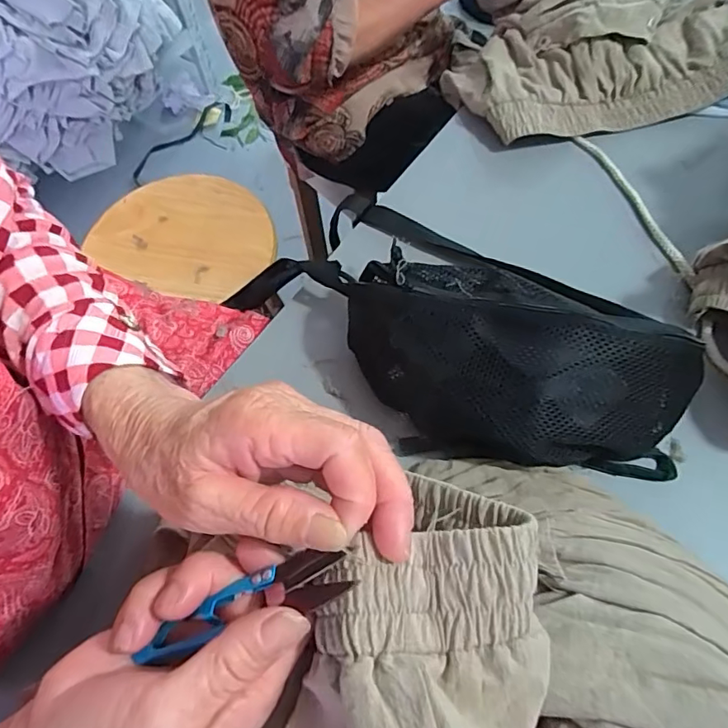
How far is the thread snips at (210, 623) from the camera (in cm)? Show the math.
Edges: (132, 655), (322, 572)
True size ≈ 7.9 cm
Size in the image = √((322 - 132)² + (655 - 572)²) = 207 px
Focal length ≈ 520 px
Distance = focal length · true size / size in the image = 520 · 7.9 / 207 = 19.8 cm
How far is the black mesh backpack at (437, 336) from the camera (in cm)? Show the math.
Edges: (237, 292), (678, 476)
True size ≈ 37.1 cm
Size in the image = √((678 - 237)² + (476 - 292)²) = 478 px
Distance = focal length · true size / size in the image = 520 · 37.1 / 478 = 40.4 cm
